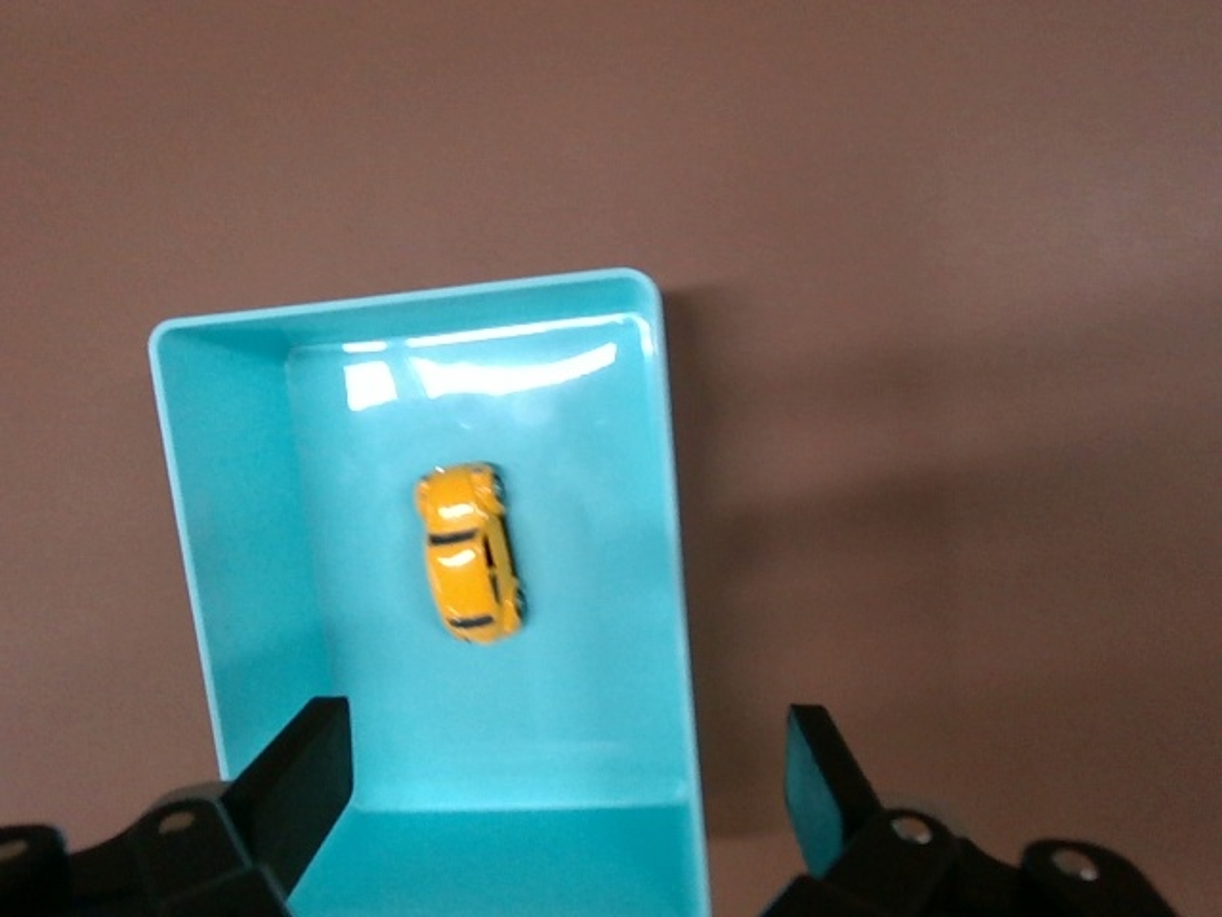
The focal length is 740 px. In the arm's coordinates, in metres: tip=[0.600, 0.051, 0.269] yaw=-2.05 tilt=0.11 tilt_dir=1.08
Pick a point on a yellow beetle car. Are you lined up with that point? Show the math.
Yellow beetle car: at (461, 497)
Where the gripper would land: (652, 531)
Gap right in the image ≈ -0.106 m
Gap up in the image ≈ 0.024 m
Image right, in the arm's axes = (cos(yaw), sin(yaw)) = (cos(-2.05), sin(-2.05)) = (-0.461, -0.887)
Image up, in the arm's axes = (-sin(yaw), cos(yaw)) = (0.887, -0.461)
Move = gap right × image right + gap up × image up = -0.106 × (-0.461, -0.887) + 0.024 × (0.887, -0.461) = (0.070, 0.083) m
Target = tip + move = (0.600, 0.051) + (0.070, 0.083) = (0.670, 0.134) m
Length of the move = √(0.070² + 0.083²) = 0.109 m
Lined up (within 0.02 m)? 0.109 ≥ 0.02, so no
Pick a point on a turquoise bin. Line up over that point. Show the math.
Turquoise bin: at (527, 778)
Where the gripper would land: (652, 531)
Gap right in the image ≈ -0.081 m
Gap up in the image ≈ -0.158 m
Image right, in the arm's axes = (cos(yaw), sin(yaw)) = (cos(-2.05), sin(-2.05)) = (-0.461, -0.887)
Image up, in the arm's axes = (-sin(yaw), cos(yaw)) = (0.887, -0.461)
Move = gap right × image right + gap up × image up = -0.081 × (-0.461, -0.887) + (-0.158) × (0.887, -0.461) = (-0.103, 0.145) m
Target = tip + move = (0.600, 0.051) + (-0.103, 0.145) = (0.497, 0.196) m
Length of the move = √((-0.103)² + 0.145²) = 0.178 m
Already lined up (within 0.02 m)? 0.178 ≥ 0.02, so no
